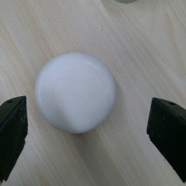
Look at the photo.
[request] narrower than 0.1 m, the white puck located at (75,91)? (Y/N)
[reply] Y
